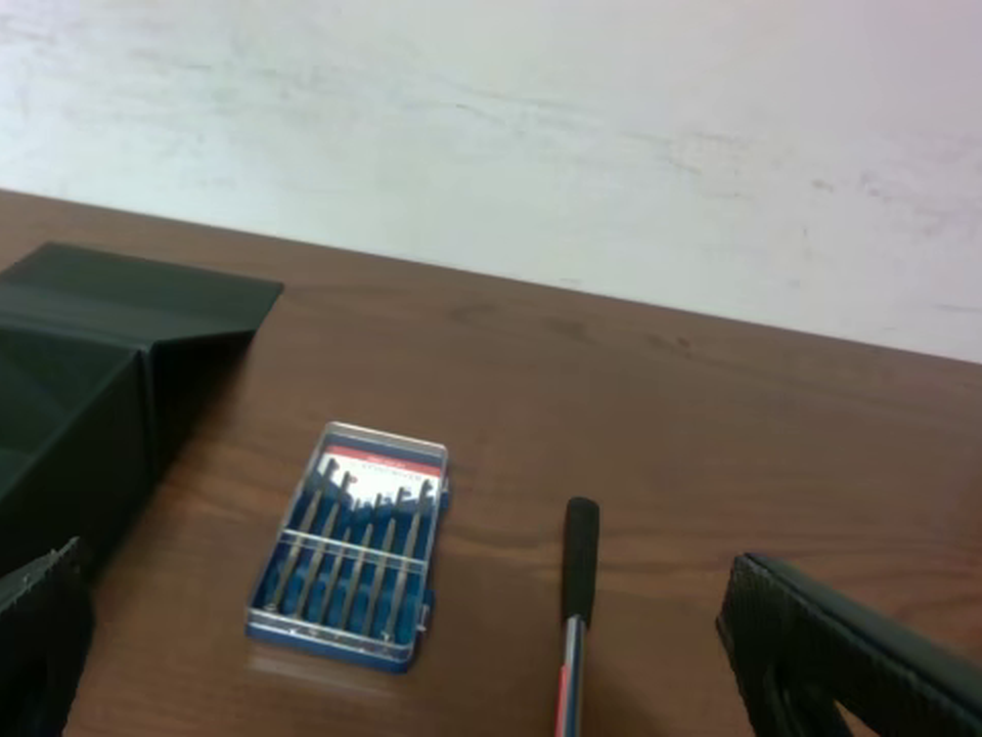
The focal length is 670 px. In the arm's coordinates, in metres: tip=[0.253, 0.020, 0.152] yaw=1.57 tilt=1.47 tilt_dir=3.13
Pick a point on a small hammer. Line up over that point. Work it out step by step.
Small hammer: at (575, 594)
Where the gripper would land: below the image
Offset right in the image: about 0.098 m
Offset up in the image: about 0.148 m
Image right, in the arm's axes = (cos(yaw), sin(yaw)) = (cos(1.57), sin(1.57)) = (0.001, 1.000)
Image up, in the arm's axes = (-sin(yaw), cos(yaw)) = (-1.000, 0.001)
Move = offset right * image right + offset up * image up = 0.098 * (0.001, 1.000) + 0.148 * (-1.000, 0.001) = (-0.148, 0.098) m
New position = tip + move = (0.253, 0.020) + (-0.148, 0.098) = (0.105, 0.118) m
Length of the move = sqrt((-0.148)^2 + 0.098^2) = 0.178 m
Lined up already (within 0.02 m)? 0.178 >= 0.02, so no
